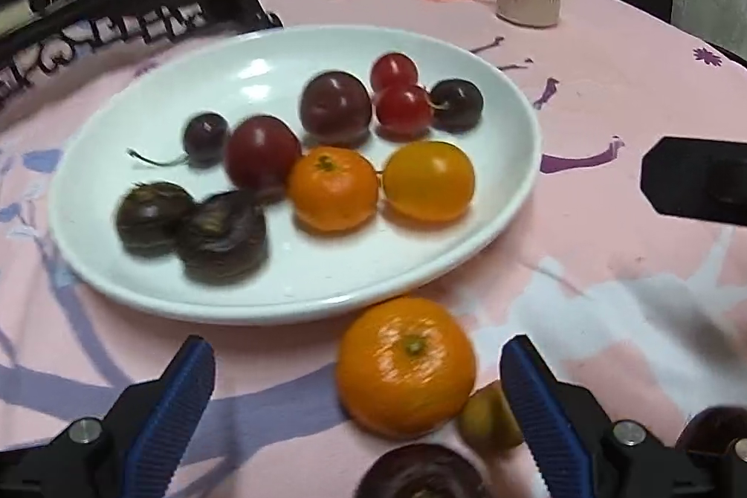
Looking at the gripper camera image, is the loose tangerine narrower than 2 cm? Answer yes or no. -> no
In the photo, is the white oval plate at pixel [118, 261] further right or further left than the loose tangerine? -> left
Considering only the image's vertical axis, to reach the loose tangerine, which way does the white oval plate at pixel [118, 261] need to move? -> down
